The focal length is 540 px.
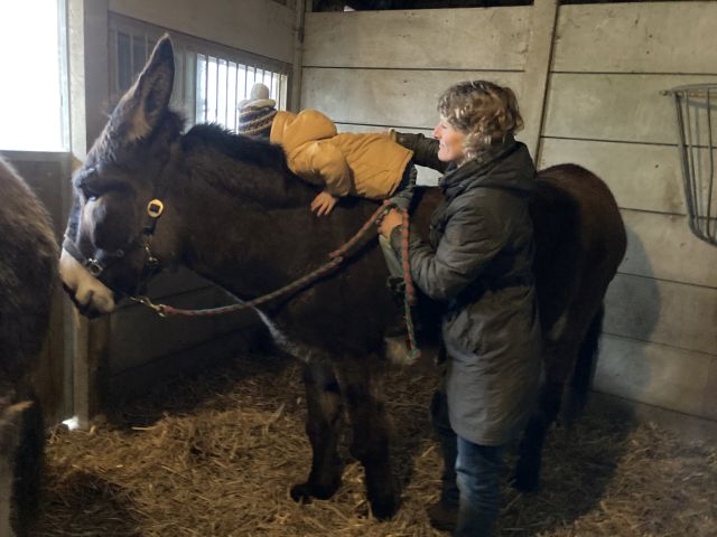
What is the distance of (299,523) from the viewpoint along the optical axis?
2.09 m

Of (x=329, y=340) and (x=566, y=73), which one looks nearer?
(x=329, y=340)

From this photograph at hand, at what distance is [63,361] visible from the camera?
2518 mm

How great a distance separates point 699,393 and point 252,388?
97.2 inches

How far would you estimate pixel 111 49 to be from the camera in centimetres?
230

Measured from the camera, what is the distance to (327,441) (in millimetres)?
2211

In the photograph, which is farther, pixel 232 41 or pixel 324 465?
pixel 232 41

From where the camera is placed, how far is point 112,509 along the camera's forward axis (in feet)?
6.86

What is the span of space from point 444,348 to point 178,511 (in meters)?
1.24

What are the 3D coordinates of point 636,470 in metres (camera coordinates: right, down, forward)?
(1.36, 0.99, 2.62)

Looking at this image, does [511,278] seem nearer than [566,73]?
Yes

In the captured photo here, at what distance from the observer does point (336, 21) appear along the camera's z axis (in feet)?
11.0

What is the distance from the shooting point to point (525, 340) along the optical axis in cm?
159

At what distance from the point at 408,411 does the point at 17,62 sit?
249 cm

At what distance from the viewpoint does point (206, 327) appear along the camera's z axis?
3.29 meters

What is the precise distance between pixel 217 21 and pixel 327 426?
83.9 inches

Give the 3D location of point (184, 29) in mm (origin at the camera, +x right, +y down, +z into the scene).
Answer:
(-854, -1172, 2625)

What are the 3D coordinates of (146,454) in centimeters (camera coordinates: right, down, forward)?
(-97, 85, 245)

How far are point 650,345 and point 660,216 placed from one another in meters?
0.71

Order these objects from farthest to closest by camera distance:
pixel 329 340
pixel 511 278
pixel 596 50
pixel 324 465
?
pixel 596 50 → pixel 324 465 → pixel 329 340 → pixel 511 278

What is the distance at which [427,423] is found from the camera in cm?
292

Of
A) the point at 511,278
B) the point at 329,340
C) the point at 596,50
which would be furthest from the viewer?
the point at 596,50

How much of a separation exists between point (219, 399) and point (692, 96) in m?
2.89
